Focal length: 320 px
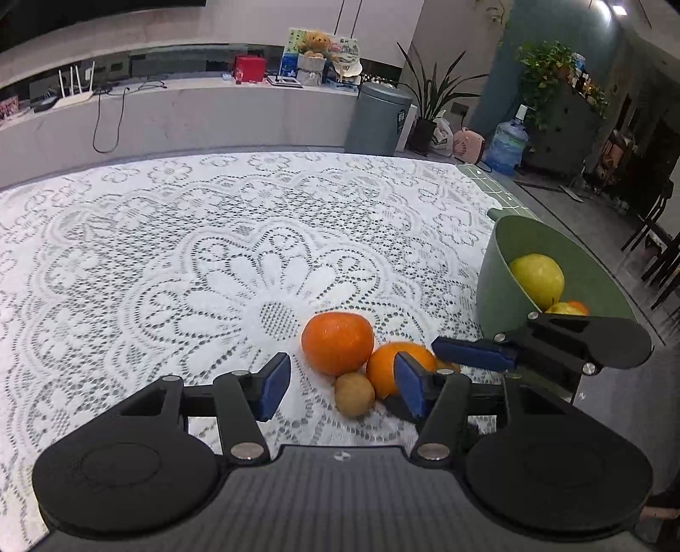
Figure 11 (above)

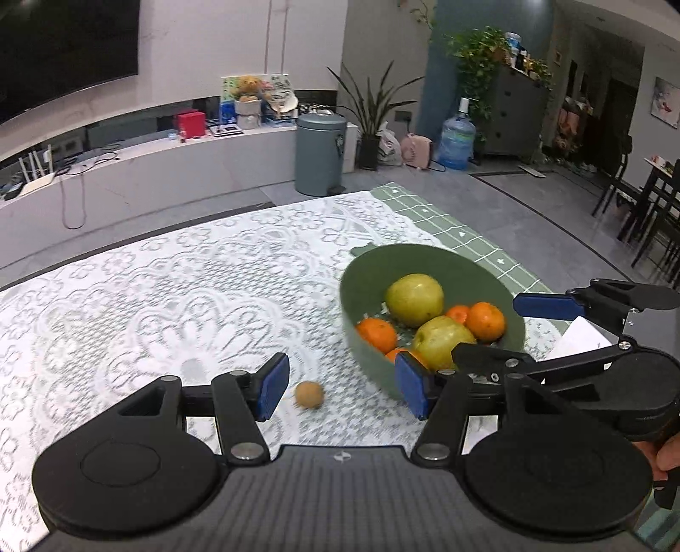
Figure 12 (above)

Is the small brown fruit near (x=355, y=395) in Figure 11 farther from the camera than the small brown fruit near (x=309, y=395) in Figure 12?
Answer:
No.
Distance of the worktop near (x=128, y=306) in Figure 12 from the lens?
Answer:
14.0 inches.
